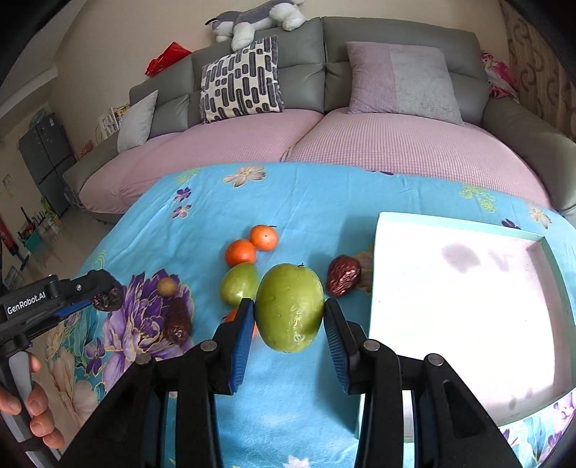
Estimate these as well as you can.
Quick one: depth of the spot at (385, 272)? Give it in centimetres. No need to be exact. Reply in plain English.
The spot at (385, 272) is at a depth of 22 cm.
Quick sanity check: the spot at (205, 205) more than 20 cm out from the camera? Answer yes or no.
Yes.
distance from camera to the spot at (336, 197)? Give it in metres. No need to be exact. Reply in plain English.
Looking through the camera, the spot at (336, 197) is about 0.32 m away.
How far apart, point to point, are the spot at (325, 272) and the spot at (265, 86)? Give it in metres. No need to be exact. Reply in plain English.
The real-world distance between the spot at (325, 272) and the spot at (265, 86) is approximately 0.81 m.
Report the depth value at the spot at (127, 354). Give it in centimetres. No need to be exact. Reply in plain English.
Along the camera's viewing axis, the spot at (127, 354) is 19 cm out.
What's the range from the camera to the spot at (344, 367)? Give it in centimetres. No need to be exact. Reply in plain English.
Seen from the camera, the spot at (344, 367) lies at a depth of 7 cm.
